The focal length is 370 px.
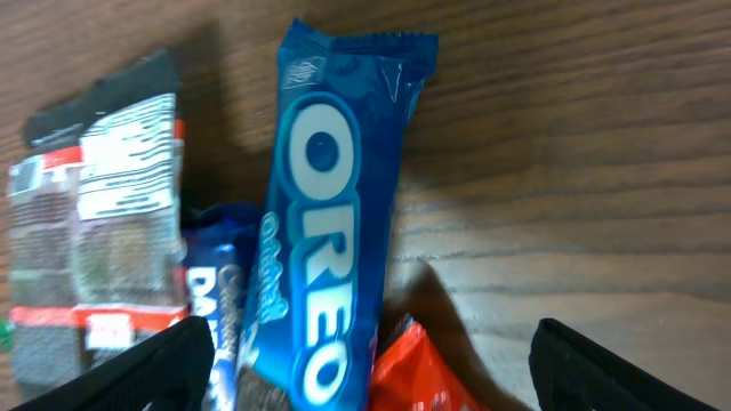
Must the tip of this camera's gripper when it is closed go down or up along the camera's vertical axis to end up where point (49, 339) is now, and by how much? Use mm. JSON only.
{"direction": "down", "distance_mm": 21}

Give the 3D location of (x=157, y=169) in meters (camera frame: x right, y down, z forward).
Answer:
(-0.073, -0.013, 0.127)

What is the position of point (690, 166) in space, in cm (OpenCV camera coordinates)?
(11.1, -1.4, 12.7)

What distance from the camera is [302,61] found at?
0.120 meters

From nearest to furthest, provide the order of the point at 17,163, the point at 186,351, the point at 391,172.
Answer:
1. the point at 186,351
2. the point at 391,172
3. the point at 17,163

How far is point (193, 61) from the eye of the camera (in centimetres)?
15.7

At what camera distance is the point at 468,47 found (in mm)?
135

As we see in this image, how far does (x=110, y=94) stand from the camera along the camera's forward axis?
141 millimetres

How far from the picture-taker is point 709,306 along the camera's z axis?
0.435 ft

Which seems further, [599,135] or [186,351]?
[599,135]

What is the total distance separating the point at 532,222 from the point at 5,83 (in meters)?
0.251

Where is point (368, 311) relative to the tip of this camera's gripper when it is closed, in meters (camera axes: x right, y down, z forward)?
(0.001, -0.002, 0.018)

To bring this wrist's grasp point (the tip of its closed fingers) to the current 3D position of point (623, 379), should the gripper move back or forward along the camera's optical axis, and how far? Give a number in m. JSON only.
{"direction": "back", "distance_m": 0.031}

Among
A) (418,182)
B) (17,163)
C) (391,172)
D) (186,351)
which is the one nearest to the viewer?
(186,351)

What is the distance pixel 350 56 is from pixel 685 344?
15.9 cm

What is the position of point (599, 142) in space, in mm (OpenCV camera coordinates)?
(82, -23, 131)

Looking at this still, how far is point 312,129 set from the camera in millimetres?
110

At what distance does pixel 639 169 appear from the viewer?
130mm

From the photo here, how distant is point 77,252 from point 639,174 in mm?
212

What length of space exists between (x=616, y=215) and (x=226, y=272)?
0.140 m

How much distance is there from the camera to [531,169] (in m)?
0.137

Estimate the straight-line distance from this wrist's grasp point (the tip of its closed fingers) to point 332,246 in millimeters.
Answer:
27

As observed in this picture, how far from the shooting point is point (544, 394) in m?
0.088

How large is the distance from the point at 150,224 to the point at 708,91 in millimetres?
195

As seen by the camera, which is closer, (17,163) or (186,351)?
(186,351)

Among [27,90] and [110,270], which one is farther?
[27,90]

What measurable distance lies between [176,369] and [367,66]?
0.313 ft
